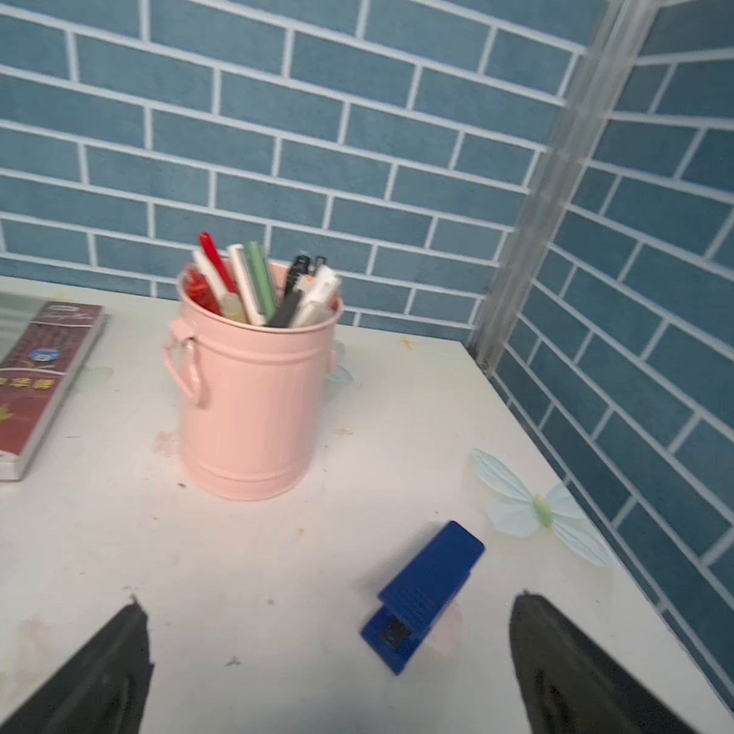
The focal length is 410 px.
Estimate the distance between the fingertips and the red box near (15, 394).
277 millimeters
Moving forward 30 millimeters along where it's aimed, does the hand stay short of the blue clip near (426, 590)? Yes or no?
yes
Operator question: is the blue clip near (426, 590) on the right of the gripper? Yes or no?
yes
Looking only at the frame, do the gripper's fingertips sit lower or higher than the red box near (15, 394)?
lower
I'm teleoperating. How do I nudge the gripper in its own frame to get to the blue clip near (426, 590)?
right by 52 millimeters, down by 95 millimeters, forward by 80 millimeters
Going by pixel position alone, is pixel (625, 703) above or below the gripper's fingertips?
below
